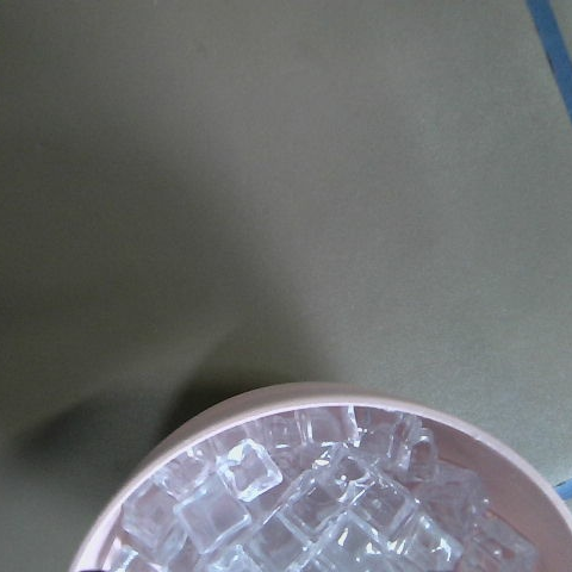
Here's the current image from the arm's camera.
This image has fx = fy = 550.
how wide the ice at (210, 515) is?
In reality, the ice at (210, 515) is 24 millimeters wide.
